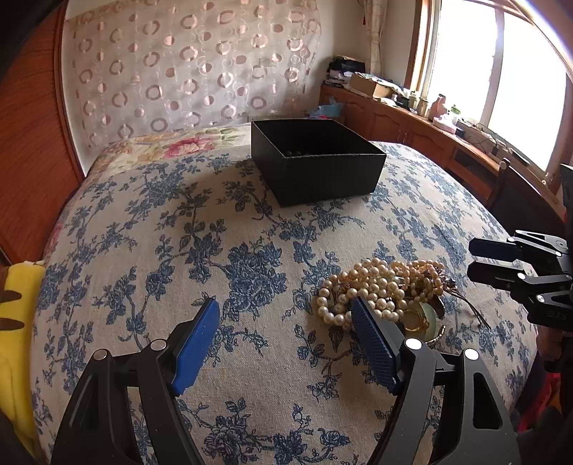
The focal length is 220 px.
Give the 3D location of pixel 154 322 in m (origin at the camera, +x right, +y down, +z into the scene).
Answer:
(-0.095, 0.057, 0.131)

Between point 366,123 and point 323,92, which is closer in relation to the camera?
point 366,123

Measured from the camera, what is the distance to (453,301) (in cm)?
16.0

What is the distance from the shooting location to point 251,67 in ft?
4.846

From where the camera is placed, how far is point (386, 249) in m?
0.199

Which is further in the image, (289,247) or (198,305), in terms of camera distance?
(289,247)

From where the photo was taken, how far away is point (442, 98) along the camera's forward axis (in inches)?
39.58

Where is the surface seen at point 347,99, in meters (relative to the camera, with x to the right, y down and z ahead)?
(0.545, -1.280, 1.605)

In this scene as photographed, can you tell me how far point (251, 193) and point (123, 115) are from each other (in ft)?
6.645

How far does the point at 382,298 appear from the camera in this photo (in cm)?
13.7

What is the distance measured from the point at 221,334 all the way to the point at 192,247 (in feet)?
0.277

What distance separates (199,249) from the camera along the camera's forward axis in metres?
0.181

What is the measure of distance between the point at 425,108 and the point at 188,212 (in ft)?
6.016

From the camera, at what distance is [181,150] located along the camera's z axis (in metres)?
0.956

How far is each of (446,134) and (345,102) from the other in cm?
101.4

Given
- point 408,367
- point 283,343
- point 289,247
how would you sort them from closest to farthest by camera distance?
point 408,367 < point 283,343 < point 289,247

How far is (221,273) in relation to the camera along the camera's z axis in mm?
166
